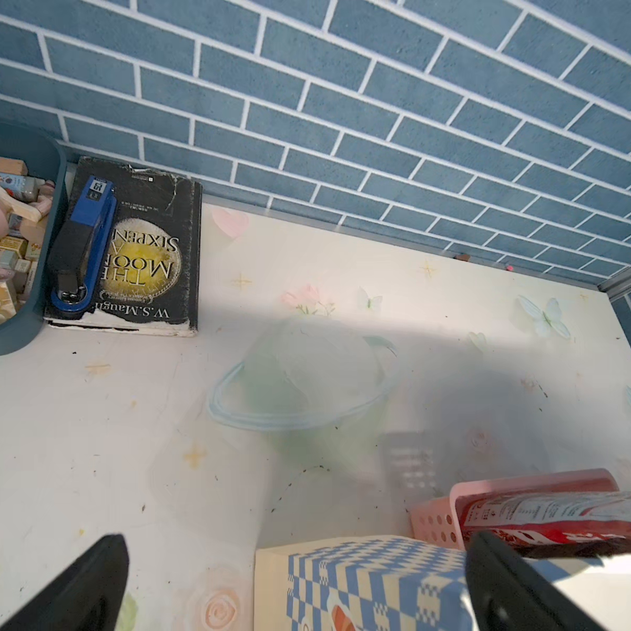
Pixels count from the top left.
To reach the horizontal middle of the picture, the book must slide right.
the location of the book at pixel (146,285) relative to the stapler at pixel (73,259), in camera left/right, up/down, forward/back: 1.6 inches to the right, 0.5 inches down and 2.8 inches forward
